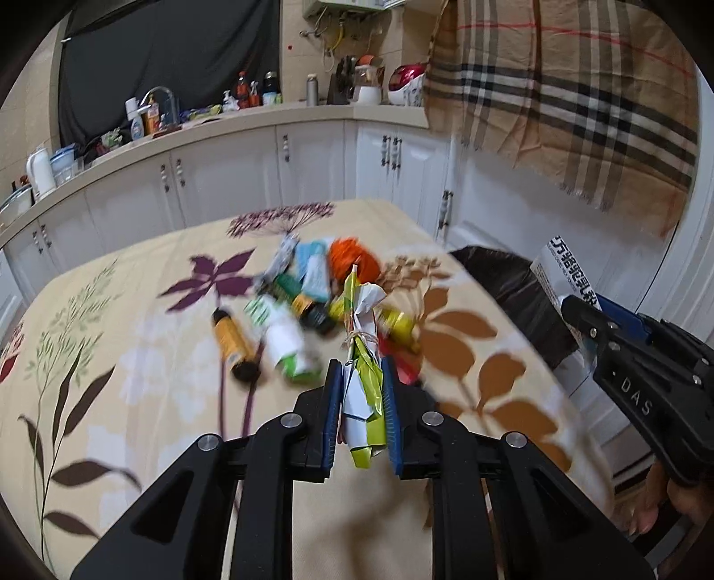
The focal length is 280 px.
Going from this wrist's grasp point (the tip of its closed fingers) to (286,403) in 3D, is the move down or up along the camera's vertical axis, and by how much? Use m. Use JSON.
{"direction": "down", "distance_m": 0.035}

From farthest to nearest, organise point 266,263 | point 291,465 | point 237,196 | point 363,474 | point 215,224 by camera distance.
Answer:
point 237,196, point 215,224, point 266,263, point 363,474, point 291,465

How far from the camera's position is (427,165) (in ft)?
2.410

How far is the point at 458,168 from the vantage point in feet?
2.064

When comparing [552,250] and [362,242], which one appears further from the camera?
[362,242]

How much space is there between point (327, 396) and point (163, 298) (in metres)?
0.259

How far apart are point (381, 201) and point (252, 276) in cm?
26.2

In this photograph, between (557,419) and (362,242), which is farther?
(362,242)

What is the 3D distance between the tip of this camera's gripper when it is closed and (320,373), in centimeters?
6.3

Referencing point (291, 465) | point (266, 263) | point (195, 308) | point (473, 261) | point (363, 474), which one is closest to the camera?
point (291, 465)

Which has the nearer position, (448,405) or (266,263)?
(448,405)

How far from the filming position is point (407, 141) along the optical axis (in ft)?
2.539

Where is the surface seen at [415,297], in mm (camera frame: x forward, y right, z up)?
(251, 51, 2)

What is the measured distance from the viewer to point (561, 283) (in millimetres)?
150

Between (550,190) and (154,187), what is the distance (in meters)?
1.265

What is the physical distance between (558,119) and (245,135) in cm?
101.5

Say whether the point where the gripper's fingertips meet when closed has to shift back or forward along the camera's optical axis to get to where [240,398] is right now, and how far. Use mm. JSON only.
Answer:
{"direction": "forward", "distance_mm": 38}

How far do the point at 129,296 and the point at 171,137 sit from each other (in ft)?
2.783

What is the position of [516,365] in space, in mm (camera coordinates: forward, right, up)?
(189, 124, -53)

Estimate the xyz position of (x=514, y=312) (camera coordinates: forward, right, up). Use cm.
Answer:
(45.4, 28.7, -2.4)

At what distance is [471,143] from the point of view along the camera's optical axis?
498 millimetres

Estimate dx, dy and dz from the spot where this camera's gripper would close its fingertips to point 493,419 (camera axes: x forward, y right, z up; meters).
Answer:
(0.026, 0.089, -0.046)

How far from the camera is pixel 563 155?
1.059 feet

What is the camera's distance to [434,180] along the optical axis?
2.394 ft

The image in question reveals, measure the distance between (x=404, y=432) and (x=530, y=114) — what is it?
542 mm

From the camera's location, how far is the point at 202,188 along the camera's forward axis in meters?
0.898

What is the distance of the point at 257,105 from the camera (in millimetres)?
1222
